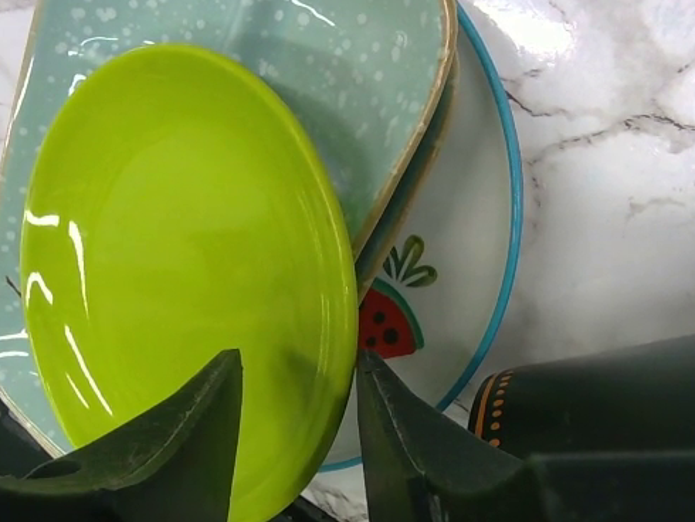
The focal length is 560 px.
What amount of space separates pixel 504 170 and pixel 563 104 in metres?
0.030

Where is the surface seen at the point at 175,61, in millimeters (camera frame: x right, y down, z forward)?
(-49, -56, 157)

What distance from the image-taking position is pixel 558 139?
18.4 centimetres

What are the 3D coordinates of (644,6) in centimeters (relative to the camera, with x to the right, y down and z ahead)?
(8.6, -7.4, 16.8)

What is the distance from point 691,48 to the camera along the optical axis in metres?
0.165

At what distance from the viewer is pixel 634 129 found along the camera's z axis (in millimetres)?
174

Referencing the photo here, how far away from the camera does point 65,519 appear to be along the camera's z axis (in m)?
0.044

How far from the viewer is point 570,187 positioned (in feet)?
0.605

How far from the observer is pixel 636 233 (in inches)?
7.04

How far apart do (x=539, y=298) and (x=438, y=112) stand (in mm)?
82

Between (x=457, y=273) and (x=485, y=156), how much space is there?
3.8 cm

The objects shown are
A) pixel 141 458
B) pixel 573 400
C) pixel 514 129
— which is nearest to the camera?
pixel 141 458

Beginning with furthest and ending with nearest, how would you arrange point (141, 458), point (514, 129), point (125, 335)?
point (125, 335), point (514, 129), point (141, 458)

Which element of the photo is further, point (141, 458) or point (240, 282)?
point (240, 282)

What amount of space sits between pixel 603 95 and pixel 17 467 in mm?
383

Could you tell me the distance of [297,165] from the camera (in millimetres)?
139

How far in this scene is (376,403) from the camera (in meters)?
0.101

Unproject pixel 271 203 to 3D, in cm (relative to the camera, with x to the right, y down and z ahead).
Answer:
(-2.1, -1.6, 15.6)

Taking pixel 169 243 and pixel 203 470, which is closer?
pixel 203 470

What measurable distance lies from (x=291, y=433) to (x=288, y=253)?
4.9 centimetres

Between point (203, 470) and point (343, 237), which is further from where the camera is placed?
point (343, 237)

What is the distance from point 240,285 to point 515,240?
0.082m

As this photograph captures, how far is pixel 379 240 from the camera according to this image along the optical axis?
155 mm
